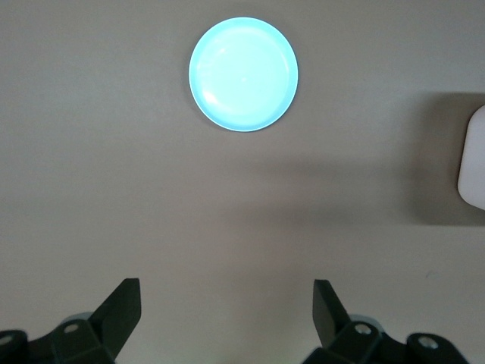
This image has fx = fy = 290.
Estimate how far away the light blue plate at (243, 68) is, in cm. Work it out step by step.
Physical span: about 18.5 cm
Edges: (243, 17), (243, 131)
Span in the image = 131 - 17 = 114 px
Distance = focal length * physical span / span in the image = 290 * 18.5 / 114 = 47.1 cm
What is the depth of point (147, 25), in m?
0.490
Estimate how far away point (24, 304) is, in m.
0.572
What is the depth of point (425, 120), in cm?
54.5
